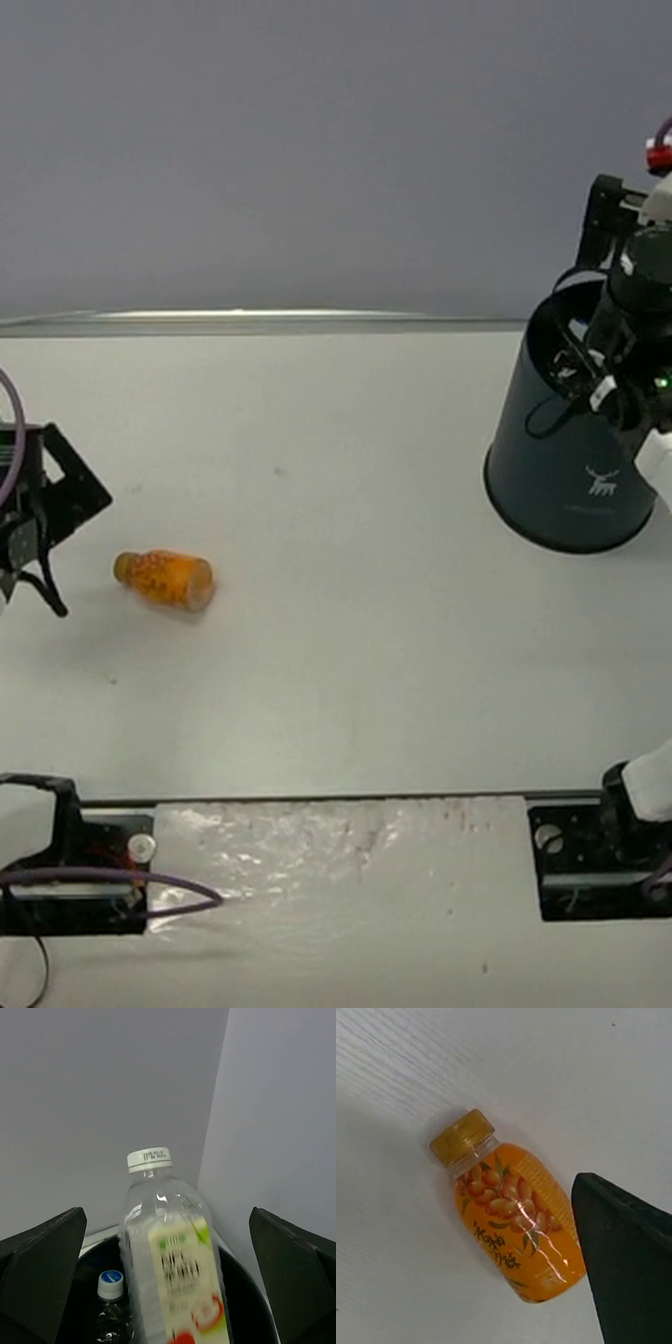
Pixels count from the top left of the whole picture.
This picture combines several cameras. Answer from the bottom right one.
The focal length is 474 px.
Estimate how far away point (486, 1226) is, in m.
0.27
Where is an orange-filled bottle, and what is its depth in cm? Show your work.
Position in the image: (516, 1222)
Endpoints: (450, 1125), (573, 1285)
Span in pixels = sqrt((573 - 450)^2 + (1285 - 1125)^2) = 202 px
Actual span: about 11.7 cm
Depth = focal length * actual span / span in pixels = 474 * 11.7 / 202 = 27.5 cm
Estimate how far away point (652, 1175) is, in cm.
35.9
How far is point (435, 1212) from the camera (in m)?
0.32
